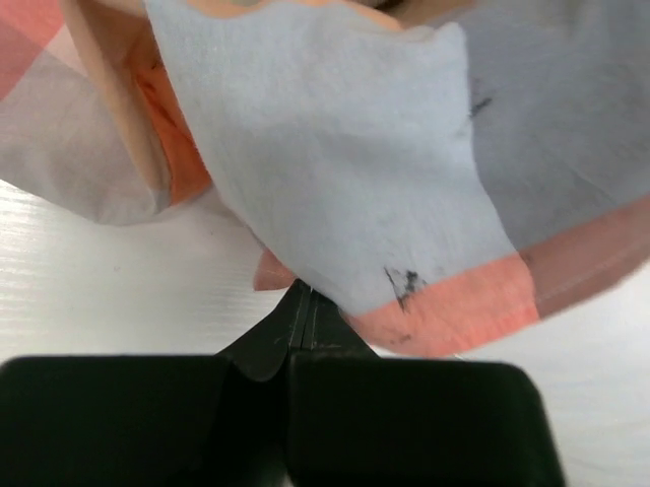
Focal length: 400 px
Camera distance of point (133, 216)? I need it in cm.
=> 20.7
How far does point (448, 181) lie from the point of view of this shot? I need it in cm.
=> 12.3
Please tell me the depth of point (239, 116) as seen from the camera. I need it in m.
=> 0.110
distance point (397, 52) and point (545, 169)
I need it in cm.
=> 6.1
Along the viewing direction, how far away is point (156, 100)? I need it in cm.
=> 18.2
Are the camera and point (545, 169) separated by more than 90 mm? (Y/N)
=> Y
